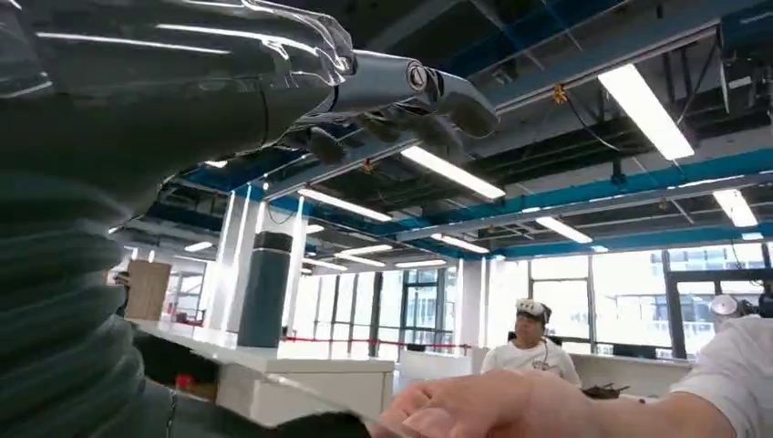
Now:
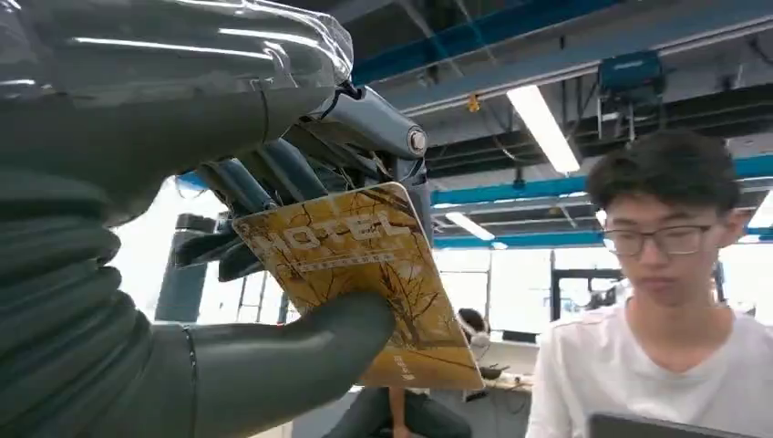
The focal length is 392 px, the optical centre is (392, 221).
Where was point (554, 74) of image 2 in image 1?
[654, 47]
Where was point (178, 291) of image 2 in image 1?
[257, 314]
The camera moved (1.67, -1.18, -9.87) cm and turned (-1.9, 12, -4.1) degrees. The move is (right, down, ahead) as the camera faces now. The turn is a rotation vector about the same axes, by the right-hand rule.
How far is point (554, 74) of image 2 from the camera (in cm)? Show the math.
In image 1: (654, 47)
Lens distortion: small
With the camera's turn undone = (654, 47) rotated by (1.9, -12, 4.1) degrees = (562, 66)
Disparity in x = 562 − 554 = 8 px, too small to triangulate
Estimated depth ≈ 225.9 cm
